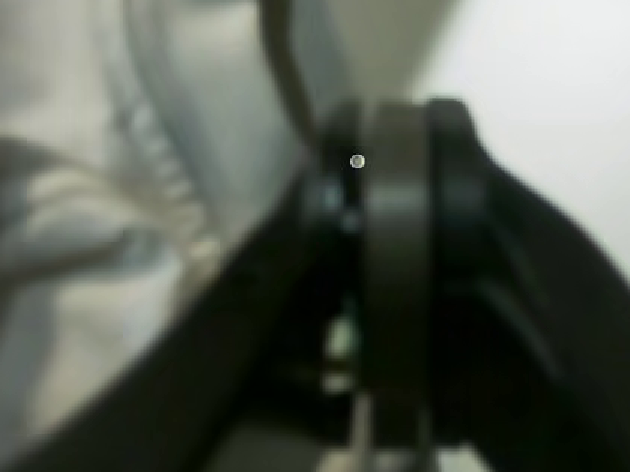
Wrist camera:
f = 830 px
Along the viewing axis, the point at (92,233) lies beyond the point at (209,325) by 56 mm.
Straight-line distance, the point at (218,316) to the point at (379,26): 86 mm.
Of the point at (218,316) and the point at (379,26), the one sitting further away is the point at (379,26).
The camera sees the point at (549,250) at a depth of 83 mm.
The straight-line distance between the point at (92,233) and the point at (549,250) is 79 mm.
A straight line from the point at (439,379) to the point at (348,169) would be 27 mm long.
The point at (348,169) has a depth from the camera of 97 mm.
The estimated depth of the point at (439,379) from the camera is 97 mm.
